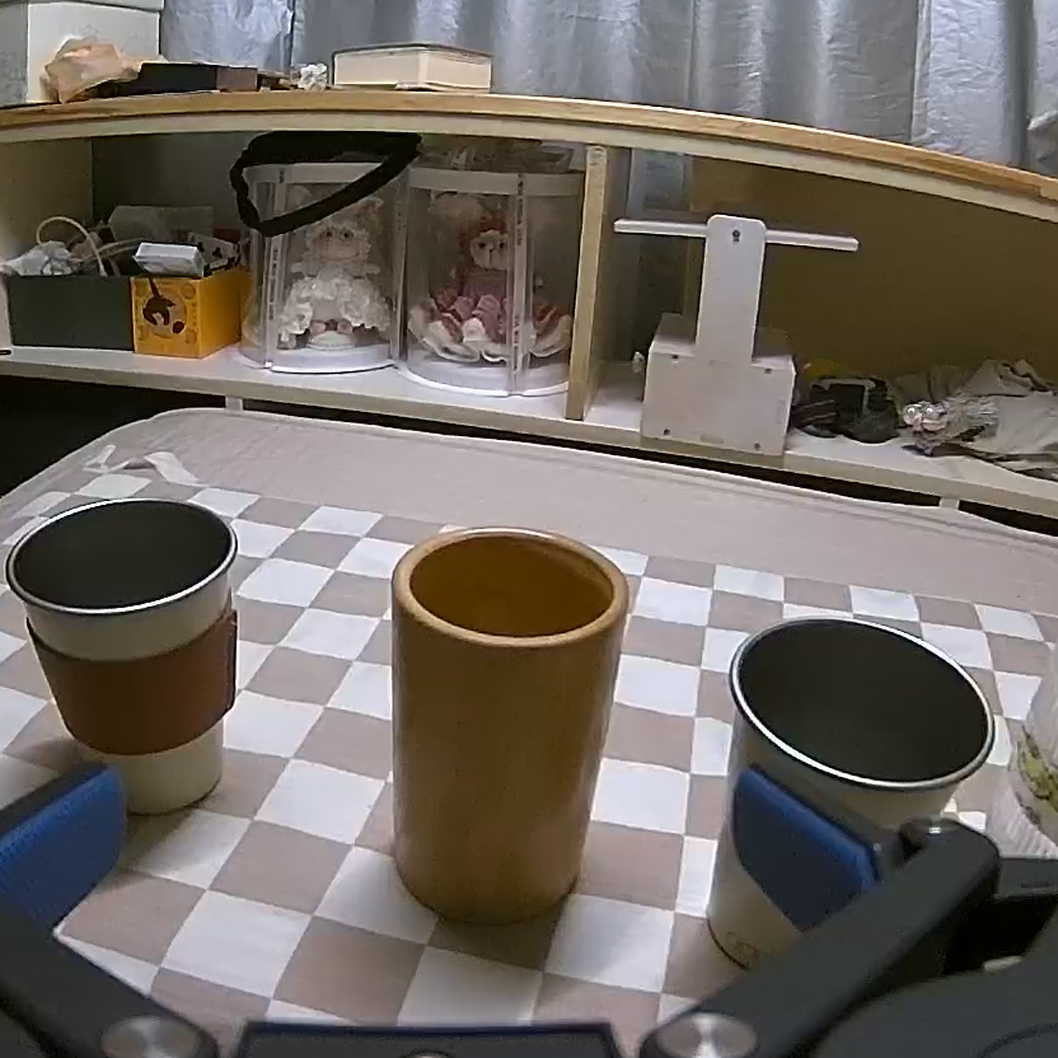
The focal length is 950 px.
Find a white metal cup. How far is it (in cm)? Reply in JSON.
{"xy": [856, 745], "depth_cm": 29.5}
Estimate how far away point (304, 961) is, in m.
0.293
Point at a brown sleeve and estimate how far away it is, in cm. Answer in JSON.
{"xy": [141, 701], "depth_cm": 31.9}
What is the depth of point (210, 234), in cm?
110.9
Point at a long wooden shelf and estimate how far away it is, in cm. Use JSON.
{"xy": [543, 405], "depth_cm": 88.3}
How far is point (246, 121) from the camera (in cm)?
82.0
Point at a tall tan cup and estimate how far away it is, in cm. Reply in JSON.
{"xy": [505, 735], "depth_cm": 27.3}
